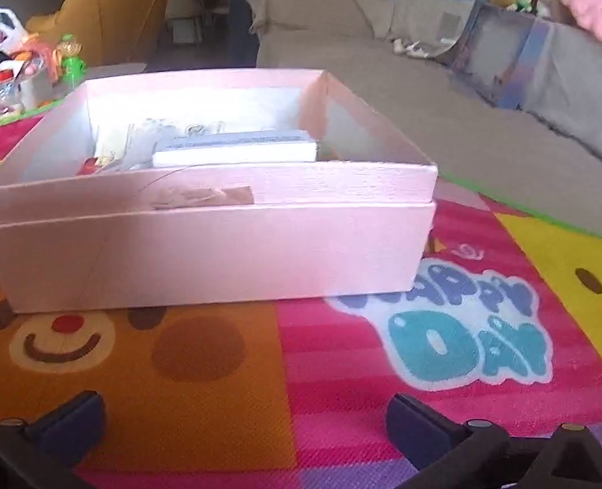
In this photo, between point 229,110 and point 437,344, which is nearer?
point 437,344

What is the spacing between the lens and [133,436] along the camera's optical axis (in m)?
0.13

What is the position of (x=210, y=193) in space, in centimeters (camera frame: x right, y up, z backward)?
(-3.5, 2.0, -16.4)

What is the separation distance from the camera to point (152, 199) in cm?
16.0

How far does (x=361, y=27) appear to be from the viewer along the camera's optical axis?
184.4 cm

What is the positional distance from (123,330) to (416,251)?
13.9 cm

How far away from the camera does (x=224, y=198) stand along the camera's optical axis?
0.17m

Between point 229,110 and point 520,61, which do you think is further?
point 520,61

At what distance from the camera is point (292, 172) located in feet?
0.55

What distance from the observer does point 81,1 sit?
1.54 meters

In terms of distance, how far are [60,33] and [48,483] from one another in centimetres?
216.2

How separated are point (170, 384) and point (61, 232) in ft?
0.25

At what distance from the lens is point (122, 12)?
1.70 m

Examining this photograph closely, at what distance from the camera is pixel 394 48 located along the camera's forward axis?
4.545 feet

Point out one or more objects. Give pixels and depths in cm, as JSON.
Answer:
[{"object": "flat white box", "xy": [234, 151], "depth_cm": 17.0}, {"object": "yellow armchair", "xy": [113, 4], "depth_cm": 162.6}]

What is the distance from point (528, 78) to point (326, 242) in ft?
3.50

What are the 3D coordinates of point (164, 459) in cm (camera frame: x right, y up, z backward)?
(-4.5, -7.3, -12.7)

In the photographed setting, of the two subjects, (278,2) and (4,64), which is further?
(278,2)
